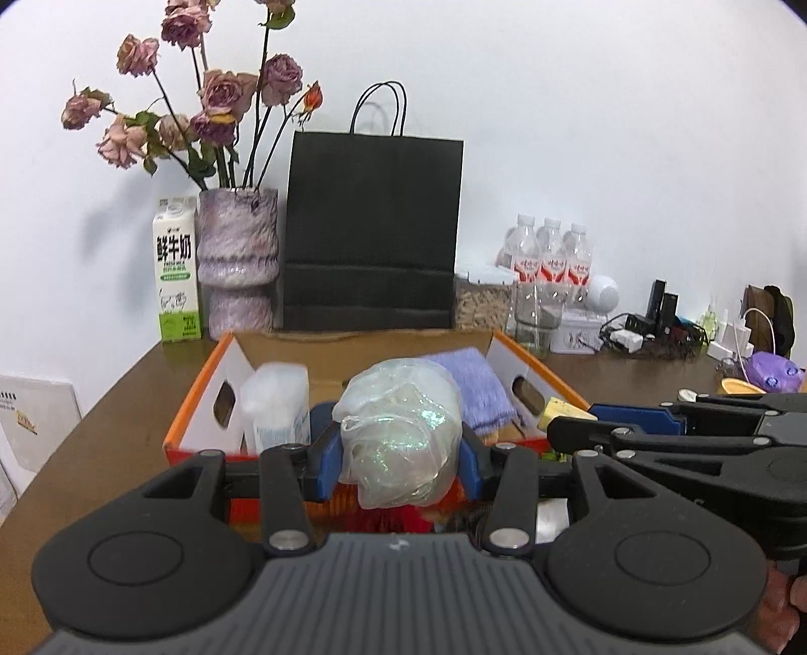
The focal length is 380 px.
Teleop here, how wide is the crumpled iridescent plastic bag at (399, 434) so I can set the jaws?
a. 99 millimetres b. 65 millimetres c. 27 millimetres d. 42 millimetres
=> d
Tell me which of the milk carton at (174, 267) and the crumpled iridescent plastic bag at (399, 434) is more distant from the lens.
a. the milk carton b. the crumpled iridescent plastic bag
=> a
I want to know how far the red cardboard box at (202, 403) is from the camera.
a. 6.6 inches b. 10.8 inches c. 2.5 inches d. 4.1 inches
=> b
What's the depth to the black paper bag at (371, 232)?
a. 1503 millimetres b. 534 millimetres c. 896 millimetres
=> b
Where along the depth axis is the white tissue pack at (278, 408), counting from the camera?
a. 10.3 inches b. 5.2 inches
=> a
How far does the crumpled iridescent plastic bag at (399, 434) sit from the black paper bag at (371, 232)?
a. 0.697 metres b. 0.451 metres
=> b
